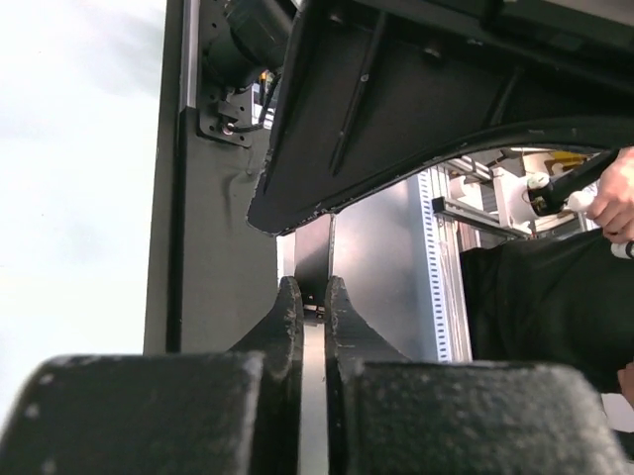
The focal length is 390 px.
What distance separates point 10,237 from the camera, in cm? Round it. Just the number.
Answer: 30
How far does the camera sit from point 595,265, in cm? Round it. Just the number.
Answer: 76
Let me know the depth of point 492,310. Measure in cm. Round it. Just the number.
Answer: 90
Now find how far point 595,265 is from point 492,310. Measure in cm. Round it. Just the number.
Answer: 23
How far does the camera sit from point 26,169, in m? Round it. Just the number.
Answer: 0.32
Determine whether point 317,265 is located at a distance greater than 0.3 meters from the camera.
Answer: no
